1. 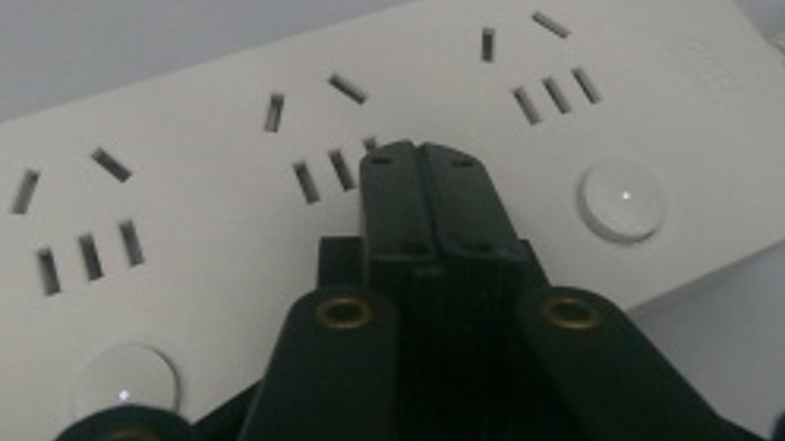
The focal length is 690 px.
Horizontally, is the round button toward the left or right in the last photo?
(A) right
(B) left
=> A
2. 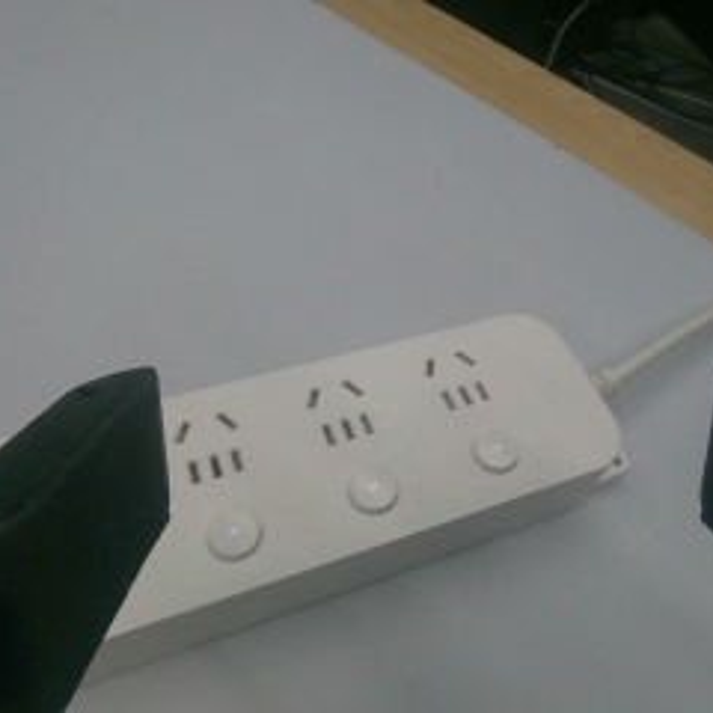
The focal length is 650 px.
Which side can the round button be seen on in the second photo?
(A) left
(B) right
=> A
